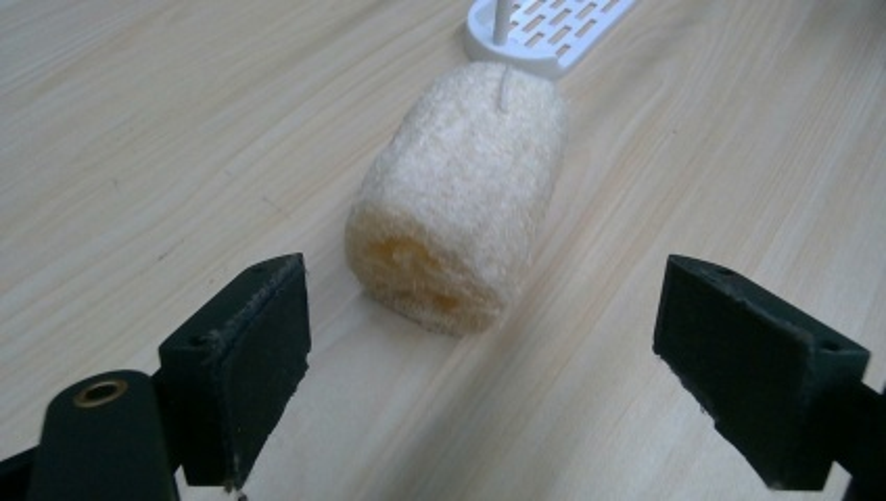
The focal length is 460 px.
Input: What is the longest dimension of the loofah sponge near (460, 199)?
a. 14 cm
b. 10 cm
Output: b. 10 cm
Input: I need the width of the loofah sponge near (460, 199).
a. 6 cm
b. 9 cm
Output: a. 6 cm
Input: Along the viewing direction, how far away is the loofah sponge near (460, 199)?
a. 13 cm
b. 22 cm
Output: a. 13 cm
